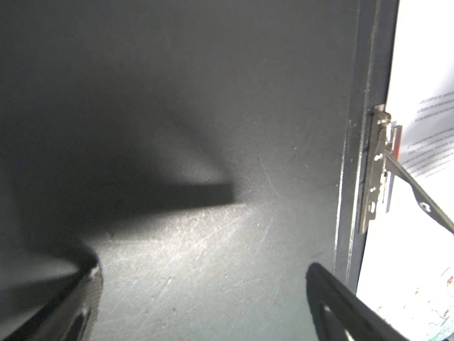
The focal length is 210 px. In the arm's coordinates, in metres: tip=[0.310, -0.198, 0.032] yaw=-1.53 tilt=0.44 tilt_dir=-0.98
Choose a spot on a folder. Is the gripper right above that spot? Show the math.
Folder: pixel (195, 115)
Spot straight below the gripper: (188, 250)
Offset right in the picture ≈ 0.004 m
Offset up in the picture ≈ 0.066 m
Picture right, in the arm's axes = (cos(yaw), sin(yaw)) = (cos(-1.53), sin(-1.53)) = (0.041, -0.999)
Picture up, in the arm's axes = (-sin(yaw), cos(yaw)) = (0.999, 0.041)
Move = offset right * picture right + offset up * picture up = 0.004 * (0.041, -0.999) + 0.066 * (0.999, 0.041) = (0.066, -0.001) m
New position = tip + move = (0.310, -0.198) + (0.066, -0.001) = (0.376, -0.199) m
Length of the move = sqrt(0.066^2 + (-0.001)^2) = 0.066 m
Lined up (within 0.02 m)? 0.066 >= 0.02, so no
